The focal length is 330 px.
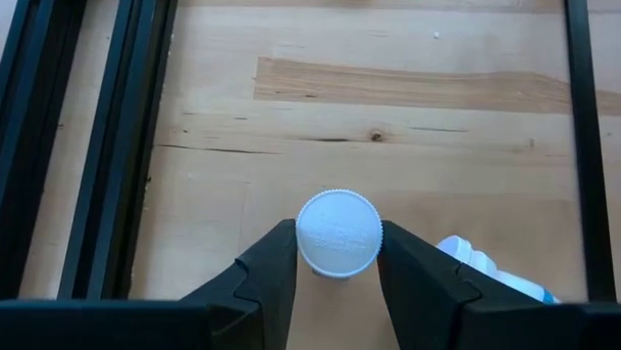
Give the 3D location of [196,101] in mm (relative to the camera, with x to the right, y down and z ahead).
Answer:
(-61, -39, 177)

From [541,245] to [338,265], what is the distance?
11.4 cm

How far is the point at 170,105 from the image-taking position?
6.95 inches

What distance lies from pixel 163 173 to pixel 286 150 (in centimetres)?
6.4

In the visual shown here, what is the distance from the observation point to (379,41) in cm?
17.9

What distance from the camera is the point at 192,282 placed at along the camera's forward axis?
0.513ft

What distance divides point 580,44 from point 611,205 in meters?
0.085

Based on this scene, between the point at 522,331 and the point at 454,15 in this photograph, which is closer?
the point at 522,331

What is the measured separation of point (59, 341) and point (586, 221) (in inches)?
7.71

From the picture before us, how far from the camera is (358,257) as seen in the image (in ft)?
0.318

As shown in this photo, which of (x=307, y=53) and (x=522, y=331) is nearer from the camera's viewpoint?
(x=522, y=331)

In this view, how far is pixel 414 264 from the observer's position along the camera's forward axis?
2.97 inches

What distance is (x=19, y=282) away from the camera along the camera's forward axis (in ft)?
0.516

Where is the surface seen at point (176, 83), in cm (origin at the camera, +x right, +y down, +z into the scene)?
(-7.2, -5.0, 17.9)

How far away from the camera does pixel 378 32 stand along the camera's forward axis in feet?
0.591

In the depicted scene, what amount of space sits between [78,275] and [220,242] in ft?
0.199

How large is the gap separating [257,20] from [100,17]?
91mm

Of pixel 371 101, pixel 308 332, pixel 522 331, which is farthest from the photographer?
pixel 371 101

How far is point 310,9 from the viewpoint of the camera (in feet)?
0.608

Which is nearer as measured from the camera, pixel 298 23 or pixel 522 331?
pixel 522 331

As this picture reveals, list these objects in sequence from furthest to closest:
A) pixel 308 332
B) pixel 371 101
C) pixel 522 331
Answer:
1. pixel 371 101
2. pixel 308 332
3. pixel 522 331

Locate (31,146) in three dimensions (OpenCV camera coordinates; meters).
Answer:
(-0.141, -0.014, 0.165)

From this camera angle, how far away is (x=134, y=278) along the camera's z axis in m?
0.157
